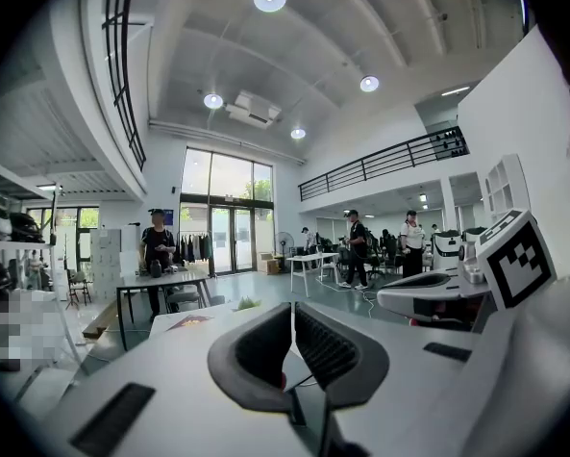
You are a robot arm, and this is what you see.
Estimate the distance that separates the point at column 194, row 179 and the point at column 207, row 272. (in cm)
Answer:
around 311.1 cm
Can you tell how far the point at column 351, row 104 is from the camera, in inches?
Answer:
around 167.2 in
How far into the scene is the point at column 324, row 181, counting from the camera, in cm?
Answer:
around 554.7 cm
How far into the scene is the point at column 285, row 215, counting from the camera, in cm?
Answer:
around 601.8 cm
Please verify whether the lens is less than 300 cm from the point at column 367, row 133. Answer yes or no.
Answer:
no
